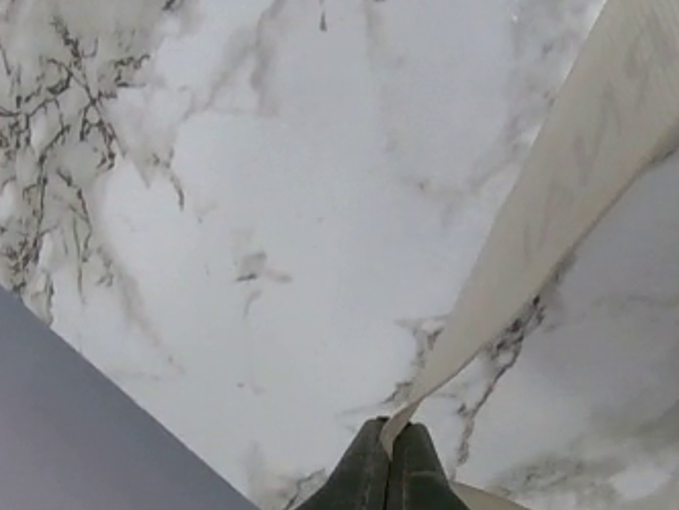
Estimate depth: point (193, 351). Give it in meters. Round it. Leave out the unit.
0.24

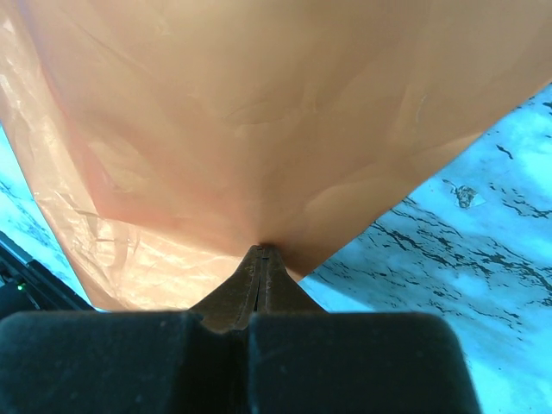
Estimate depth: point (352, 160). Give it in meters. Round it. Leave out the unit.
0.10

